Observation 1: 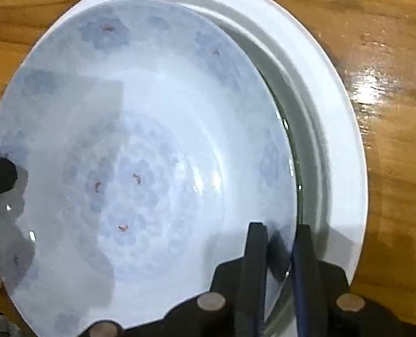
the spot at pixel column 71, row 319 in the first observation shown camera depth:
7 inches
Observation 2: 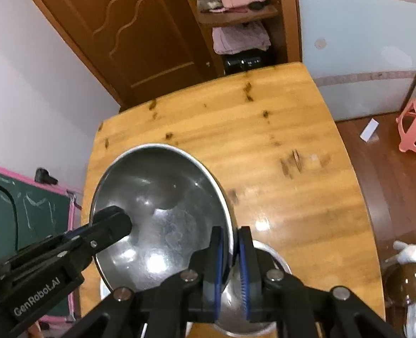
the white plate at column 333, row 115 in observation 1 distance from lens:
5 inches
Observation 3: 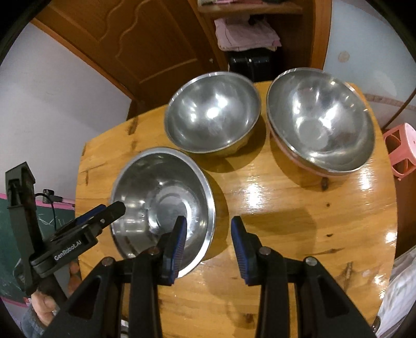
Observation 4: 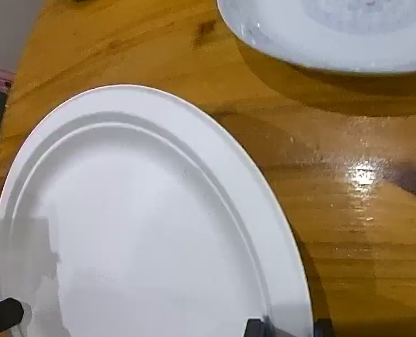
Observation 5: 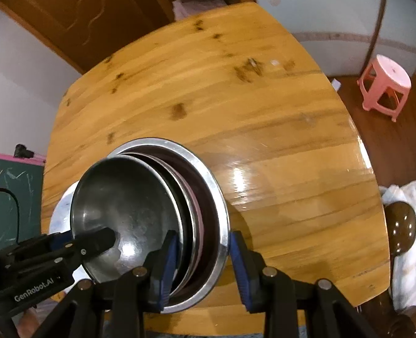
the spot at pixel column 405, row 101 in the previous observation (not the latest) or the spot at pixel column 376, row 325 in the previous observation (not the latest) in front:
the spot at pixel column 376, row 325 in the previous observation (not the latest)
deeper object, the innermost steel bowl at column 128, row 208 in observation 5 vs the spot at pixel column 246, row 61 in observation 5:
the spot at pixel column 246, row 61 in observation 5
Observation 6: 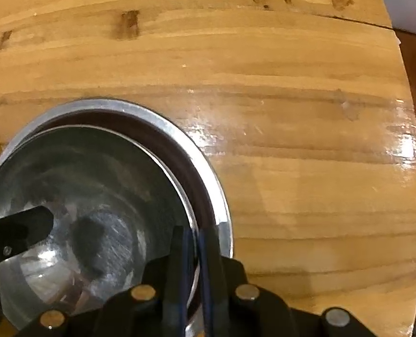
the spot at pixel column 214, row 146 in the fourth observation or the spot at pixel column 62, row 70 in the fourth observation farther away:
the spot at pixel column 62, row 70 in the fourth observation
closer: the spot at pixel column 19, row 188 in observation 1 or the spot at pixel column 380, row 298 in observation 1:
the spot at pixel column 380, row 298 in observation 1
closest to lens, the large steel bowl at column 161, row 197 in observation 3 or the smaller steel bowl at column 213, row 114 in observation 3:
the smaller steel bowl
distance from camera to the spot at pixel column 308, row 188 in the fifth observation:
8 inches
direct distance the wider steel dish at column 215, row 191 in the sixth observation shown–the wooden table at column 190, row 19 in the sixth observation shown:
6 inches
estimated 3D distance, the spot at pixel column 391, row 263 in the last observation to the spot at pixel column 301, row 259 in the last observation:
3 inches
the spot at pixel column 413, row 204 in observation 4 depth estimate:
6 inches
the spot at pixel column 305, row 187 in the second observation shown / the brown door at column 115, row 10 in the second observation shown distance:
56 inches
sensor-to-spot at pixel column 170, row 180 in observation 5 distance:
5 inches
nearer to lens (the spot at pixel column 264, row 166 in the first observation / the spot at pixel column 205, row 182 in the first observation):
the spot at pixel column 264, row 166 in the first observation
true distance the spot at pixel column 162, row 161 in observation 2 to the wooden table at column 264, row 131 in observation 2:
14 inches
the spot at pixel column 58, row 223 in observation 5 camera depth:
10 inches
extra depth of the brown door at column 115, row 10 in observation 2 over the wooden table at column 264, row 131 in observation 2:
22 inches
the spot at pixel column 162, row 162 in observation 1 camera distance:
6 inches
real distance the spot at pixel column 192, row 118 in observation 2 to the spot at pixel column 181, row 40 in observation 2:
42 inches
